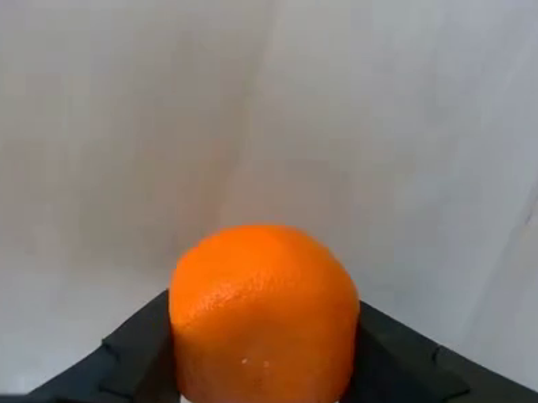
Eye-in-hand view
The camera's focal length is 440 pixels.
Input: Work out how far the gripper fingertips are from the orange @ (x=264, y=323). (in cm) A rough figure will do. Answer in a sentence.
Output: The orange @ (x=264, y=323) is located 3 cm from the end effector's fingertips.
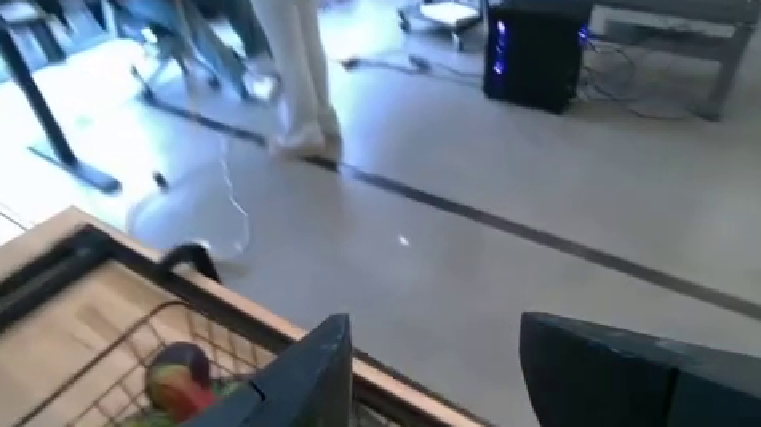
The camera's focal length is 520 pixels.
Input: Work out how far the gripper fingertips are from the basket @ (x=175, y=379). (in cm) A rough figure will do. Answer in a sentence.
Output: The basket @ (x=175, y=379) is located 39 cm from the end effector's fingertips.
